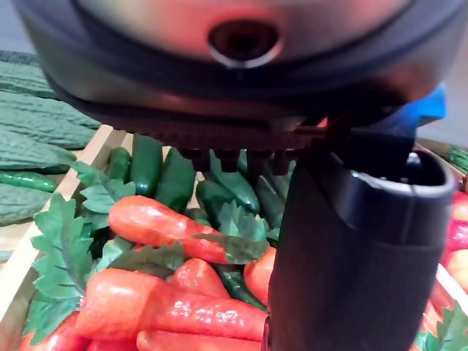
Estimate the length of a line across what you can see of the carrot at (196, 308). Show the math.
Real size ~ 12.2 cm
Edges: (83, 303), (262, 311)
Size in pixels = sqrt((262 - 83)**2 + (311 - 303)**2) = 179 px
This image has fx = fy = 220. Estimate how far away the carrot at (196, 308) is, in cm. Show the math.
Depth = focal length * real size / size in pixels = 220 * 12.2 / 179 = 15.0 cm
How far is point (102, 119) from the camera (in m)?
0.058
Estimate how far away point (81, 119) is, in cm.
31.5
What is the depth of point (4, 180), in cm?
20.7
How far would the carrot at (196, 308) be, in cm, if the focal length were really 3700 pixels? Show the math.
Depth = focal length * real size / size in pixels = 3700 * 12.2 / 179 = 252.2 cm
